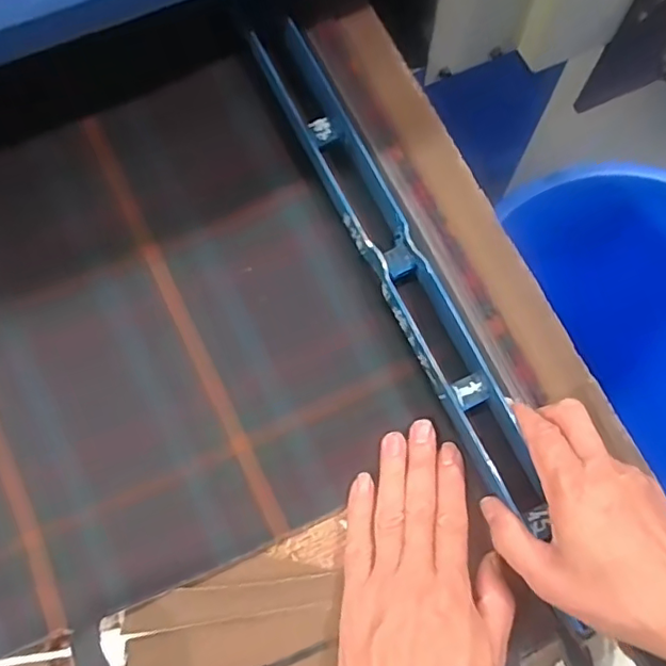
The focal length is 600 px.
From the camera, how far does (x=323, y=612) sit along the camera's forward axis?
0.368 meters

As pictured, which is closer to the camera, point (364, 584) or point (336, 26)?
point (364, 584)

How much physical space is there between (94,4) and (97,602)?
1.339 feet

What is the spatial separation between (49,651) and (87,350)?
0.614 feet

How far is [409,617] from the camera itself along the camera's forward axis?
1.090 feet

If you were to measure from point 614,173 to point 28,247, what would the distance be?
0.858 metres

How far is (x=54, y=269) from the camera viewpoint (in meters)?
0.435

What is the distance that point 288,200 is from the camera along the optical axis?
436mm

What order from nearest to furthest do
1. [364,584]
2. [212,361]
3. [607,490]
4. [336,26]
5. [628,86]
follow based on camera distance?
[607,490], [364,584], [212,361], [336,26], [628,86]

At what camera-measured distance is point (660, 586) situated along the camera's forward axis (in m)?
0.290

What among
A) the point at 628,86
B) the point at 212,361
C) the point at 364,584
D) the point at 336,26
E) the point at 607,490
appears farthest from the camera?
the point at 628,86

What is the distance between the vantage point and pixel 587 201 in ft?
3.399

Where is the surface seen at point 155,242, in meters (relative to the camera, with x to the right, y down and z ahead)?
(-0.123, -0.062, 0.434)

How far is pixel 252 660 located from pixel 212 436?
13.9 cm

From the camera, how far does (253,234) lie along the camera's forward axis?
1.421 ft

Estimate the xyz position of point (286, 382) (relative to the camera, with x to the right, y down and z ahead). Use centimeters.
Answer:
(-3.0, 3.4, 40.4)

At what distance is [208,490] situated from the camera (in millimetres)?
383

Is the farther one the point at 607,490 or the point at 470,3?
the point at 470,3

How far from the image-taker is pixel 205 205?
1.455 ft

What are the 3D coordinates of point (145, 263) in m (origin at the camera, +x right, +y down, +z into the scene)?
(-0.129, -0.047, 0.430)

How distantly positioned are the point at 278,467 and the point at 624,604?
214 millimetres

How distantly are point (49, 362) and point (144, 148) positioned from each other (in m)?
0.168
